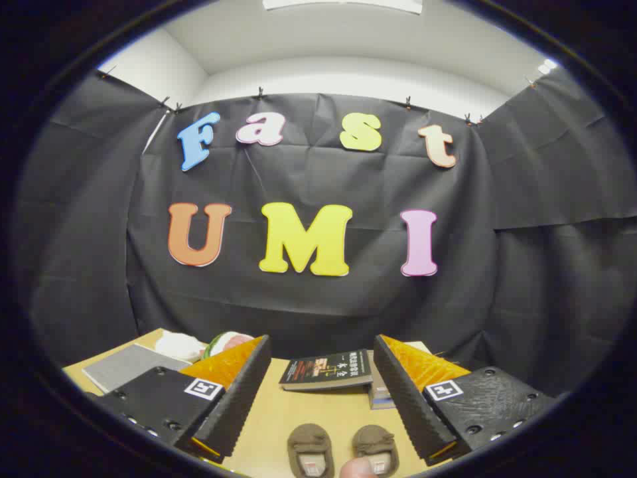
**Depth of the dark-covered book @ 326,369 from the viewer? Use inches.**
Around 19.0 inches.

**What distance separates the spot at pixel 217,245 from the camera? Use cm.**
Around 83.1 centimetres.

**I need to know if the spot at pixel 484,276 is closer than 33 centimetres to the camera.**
Nope.

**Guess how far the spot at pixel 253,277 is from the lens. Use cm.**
Around 80.9 centimetres.

